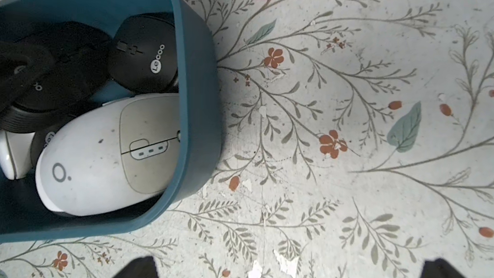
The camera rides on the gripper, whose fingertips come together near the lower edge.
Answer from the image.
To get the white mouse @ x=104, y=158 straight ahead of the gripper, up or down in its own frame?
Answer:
Move the gripper down.
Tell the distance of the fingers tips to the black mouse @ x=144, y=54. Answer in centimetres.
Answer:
Distance is 19.4cm.
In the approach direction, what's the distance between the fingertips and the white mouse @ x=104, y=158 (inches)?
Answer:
3.5in along the approach axis.
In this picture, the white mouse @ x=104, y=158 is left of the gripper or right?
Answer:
Left, as far as I can tell.
